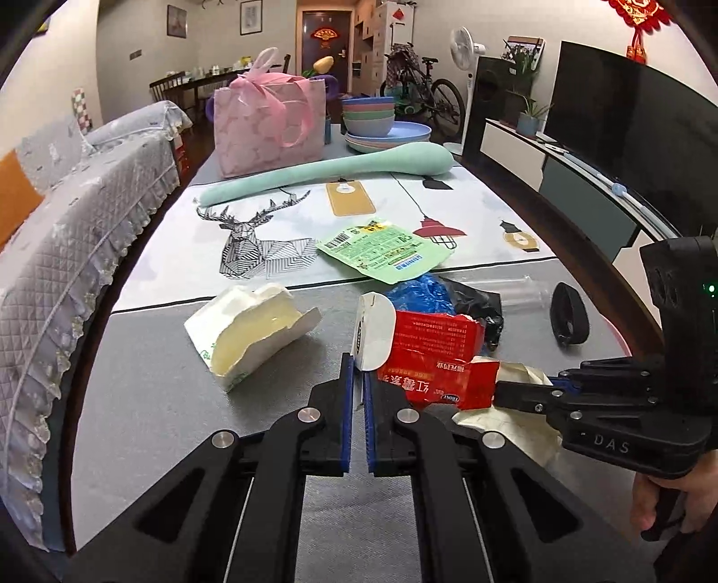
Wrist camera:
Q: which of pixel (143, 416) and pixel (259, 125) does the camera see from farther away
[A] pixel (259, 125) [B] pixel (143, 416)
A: A
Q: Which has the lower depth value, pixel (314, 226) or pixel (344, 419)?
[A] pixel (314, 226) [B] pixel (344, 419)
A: B
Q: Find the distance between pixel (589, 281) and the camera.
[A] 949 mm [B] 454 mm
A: A
